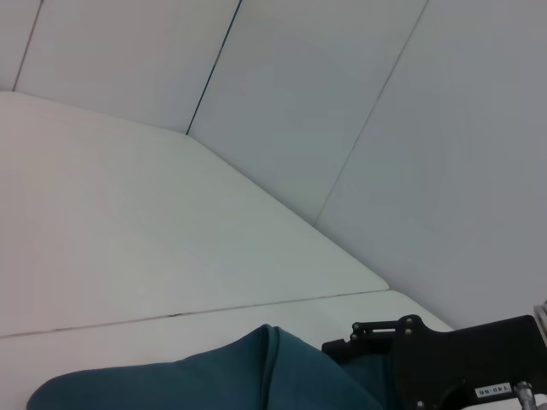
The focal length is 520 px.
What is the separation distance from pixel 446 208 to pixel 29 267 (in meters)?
0.614

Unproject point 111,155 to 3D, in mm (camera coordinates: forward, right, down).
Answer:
(815, -243, -83)

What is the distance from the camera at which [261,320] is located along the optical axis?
0.546m

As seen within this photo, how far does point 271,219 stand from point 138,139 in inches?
11.66

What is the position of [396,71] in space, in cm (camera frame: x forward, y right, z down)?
(88.6, 21.7, -23.3)

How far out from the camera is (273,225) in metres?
0.860

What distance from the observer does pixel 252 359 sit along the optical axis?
0.428 m

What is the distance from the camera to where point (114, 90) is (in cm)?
100.6

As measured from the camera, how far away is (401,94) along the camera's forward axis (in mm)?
879

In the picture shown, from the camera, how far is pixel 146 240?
59.7 centimetres

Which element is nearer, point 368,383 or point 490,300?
point 368,383

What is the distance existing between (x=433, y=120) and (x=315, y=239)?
274 mm

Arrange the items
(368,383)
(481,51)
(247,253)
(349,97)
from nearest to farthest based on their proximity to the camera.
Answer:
(368,383) → (247,253) → (481,51) → (349,97)

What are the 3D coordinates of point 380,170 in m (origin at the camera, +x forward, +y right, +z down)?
(0.895, 0.194, -0.066)

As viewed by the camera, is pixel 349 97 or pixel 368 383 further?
pixel 349 97

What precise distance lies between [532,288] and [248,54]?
691 millimetres

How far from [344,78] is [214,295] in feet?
1.810

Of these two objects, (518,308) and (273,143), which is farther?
(273,143)

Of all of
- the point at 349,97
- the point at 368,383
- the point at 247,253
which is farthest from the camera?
the point at 349,97

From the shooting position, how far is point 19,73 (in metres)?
0.869

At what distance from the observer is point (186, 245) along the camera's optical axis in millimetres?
633

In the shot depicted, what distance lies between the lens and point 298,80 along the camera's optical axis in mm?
1007

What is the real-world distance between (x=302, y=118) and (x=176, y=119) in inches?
12.07
